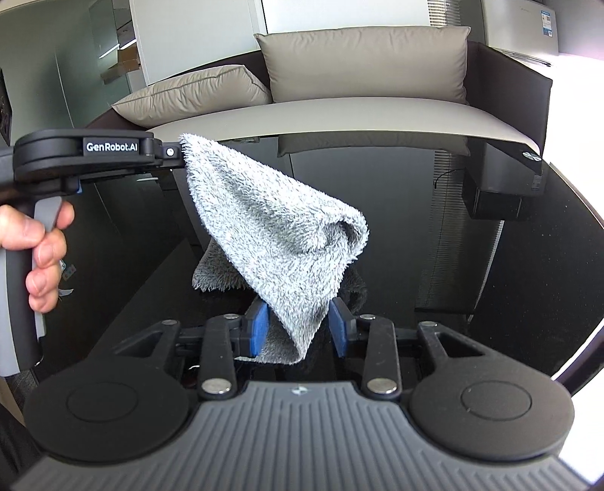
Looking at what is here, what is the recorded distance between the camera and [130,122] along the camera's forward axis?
4.624 ft

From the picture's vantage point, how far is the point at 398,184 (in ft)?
1.03

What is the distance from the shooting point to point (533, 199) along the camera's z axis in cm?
25.1

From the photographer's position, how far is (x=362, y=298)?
0.626ft

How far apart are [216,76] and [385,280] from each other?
1.27 m

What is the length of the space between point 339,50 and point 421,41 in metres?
0.35

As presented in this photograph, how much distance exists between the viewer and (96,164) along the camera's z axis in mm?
116

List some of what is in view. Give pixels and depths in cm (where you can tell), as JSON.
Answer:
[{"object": "sofa", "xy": [378, 113], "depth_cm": 76.2}, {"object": "grey towel", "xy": [272, 227], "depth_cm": 15.4}, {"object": "black glass table", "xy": [491, 264]}]

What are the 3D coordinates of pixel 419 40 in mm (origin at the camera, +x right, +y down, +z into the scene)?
(489, -812, 853)

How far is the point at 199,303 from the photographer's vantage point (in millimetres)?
210

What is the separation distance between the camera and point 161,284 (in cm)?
23.7

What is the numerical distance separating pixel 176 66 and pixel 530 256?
2.02 m

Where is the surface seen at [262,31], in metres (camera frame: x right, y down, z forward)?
(-0.214, -1.179, 1.258)

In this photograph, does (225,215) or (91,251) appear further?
(91,251)

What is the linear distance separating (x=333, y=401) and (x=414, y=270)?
0.17 meters

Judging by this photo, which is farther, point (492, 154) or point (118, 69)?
point (118, 69)

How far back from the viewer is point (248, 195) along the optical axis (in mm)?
149
